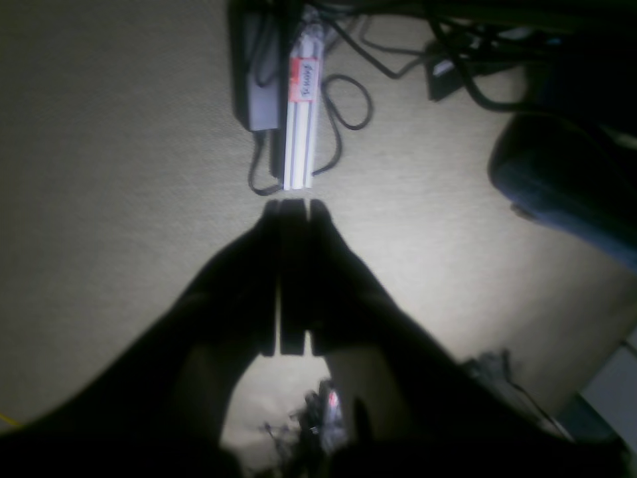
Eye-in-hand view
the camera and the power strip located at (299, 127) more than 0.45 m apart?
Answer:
yes
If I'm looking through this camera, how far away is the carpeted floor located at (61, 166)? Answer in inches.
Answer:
I'd estimate 24.4 in.
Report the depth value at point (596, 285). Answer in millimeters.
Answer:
Maybe 1751 mm.
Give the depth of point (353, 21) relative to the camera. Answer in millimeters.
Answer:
694 mm.
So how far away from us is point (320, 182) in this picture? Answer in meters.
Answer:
It's about 0.858 m away.
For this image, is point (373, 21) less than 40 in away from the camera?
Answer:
yes
